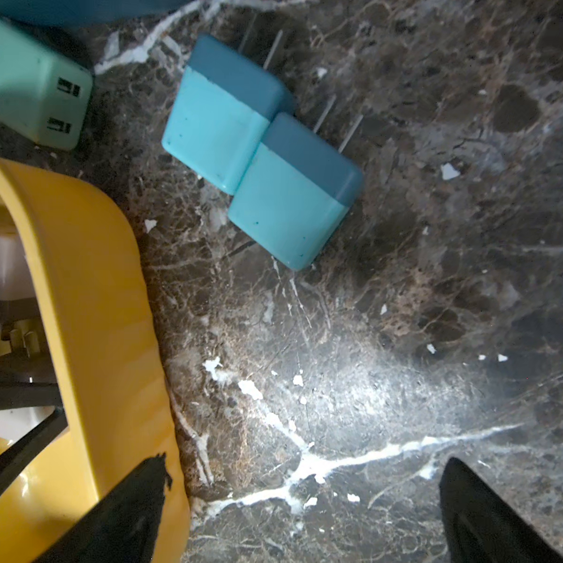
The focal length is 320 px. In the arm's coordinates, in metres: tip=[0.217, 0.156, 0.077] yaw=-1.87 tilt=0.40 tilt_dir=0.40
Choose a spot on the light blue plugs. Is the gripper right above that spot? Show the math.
Light blue plugs: at (216, 128)
Spot straight below the gripper: (337, 372)
Offset right in the image ≈ -0.046 m
Offset up in the image ≈ 0.103 m
Image right, in the arm's axes = (cos(yaw), sin(yaw)) = (cos(-1.87), sin(-1.87)) = (-0.295, -0.956)
Image up, in the arm's axes = (-sin(yaw), cos(yaw)) = (0.956, -0.295)
Move = offset right × image right + offset up × image up = -0.046 × (-0.295, -0.956) + 0.103 × (0.956, -0.295) = (0.112, 0.014) m
Goal = tip + move = (0.217, 0.156) + (0.112, 0.014) = (0.329, 0.170) m
Distance to move = √(0.112² + 0.014²) = 0.113 m
Lined up (within 0.02 m)? 0.113 ≥ 0.02, so no
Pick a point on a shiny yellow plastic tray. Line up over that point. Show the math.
Shiny yellow plastic tray: at (82, 272)
Spot straight below the gripper: (337, 372)
Offset right in the image ≈ -0.089 m
Offset up in the image ≈ 0.050 m
Image right, in the arm's axes = (cos(yaw), sin(yaw)) = (cos(-1.87), sin(-1.87)) = (-0.295, -0.956)
Image up, in the arm's axes = (-sin(yaw), cos(yaw)) = (0.956, -0.295)
Move = offset right × image right + offset up × image up = -0.089 × (-0.295, -0.956) + 0.050 × (0.956, -0.295) = (0.074, 0.070) m
Goal = tip + move = (0.217, 0.156) + (0.074, 0.070) = (0.291, 0.226) m
Distance to move = √(0.074² + 0.070²) = 0.102 m
Lined up before moving (within 0.02 m)? 0.102 ≥ 0.02, so no
